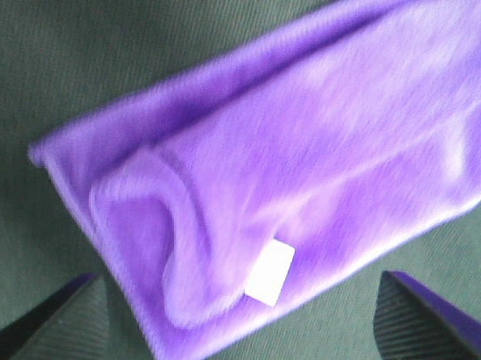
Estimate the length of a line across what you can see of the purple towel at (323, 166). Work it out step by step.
Real size ≈ 13.8 cm
Endpoints: (255, 41), (374, 258)
Size in pixels = √((374 - 255)² + (258 - 41)²) = 247 px
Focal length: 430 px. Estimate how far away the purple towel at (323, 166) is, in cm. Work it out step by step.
Distance from the camera = focal length · real size / size in pixels = 430 · 13.8 / 247 = 24.0 cm
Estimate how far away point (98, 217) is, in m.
0.20
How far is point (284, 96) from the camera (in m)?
0.21
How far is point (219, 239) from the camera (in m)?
0.21
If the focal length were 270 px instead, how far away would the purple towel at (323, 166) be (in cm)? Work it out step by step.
Distance from the camera = focal length · real size / size in pixels = 270 · 13.8 / 247 = 15.1 cm
